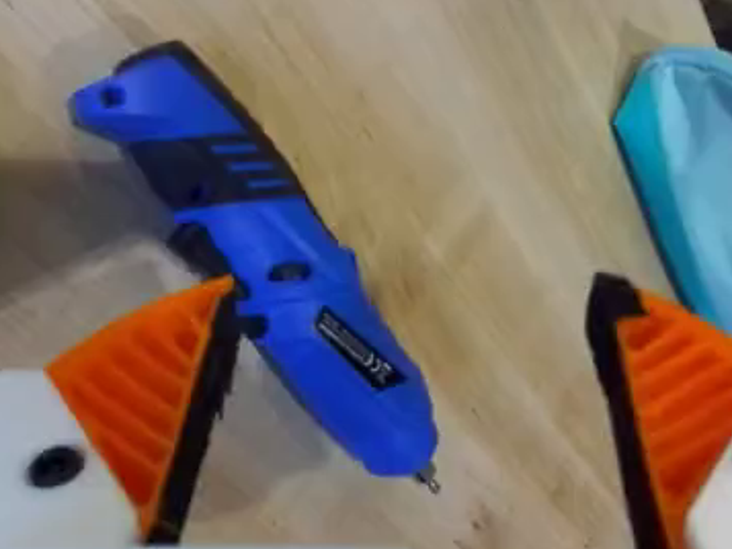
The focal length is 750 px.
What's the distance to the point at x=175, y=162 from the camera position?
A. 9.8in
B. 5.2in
A

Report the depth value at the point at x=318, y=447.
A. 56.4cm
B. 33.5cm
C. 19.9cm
B

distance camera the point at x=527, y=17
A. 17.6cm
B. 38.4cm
B

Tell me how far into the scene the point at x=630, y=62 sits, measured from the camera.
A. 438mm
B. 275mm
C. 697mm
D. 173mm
A

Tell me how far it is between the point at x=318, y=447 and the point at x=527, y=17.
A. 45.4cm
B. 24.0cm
B

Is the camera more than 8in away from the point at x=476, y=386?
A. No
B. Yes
B

